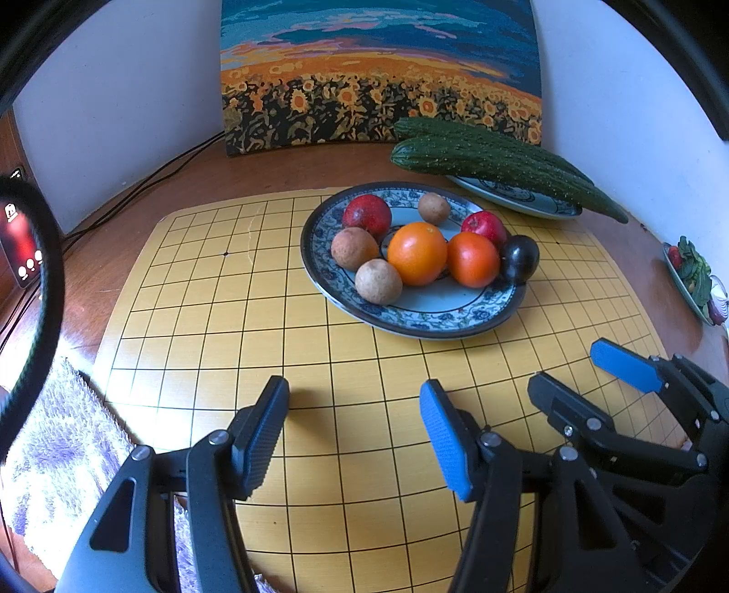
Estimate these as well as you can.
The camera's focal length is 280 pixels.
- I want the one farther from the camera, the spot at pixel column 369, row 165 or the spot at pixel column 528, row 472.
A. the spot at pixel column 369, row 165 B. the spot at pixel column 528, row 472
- A
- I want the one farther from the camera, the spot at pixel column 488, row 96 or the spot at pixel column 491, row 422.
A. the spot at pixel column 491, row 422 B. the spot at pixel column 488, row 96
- B
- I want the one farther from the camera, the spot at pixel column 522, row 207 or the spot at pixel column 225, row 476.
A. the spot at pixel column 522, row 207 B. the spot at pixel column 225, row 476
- A
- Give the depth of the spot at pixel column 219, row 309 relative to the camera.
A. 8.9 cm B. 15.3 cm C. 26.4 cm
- B
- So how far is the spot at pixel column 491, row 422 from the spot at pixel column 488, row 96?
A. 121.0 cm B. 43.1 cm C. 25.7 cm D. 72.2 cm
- B
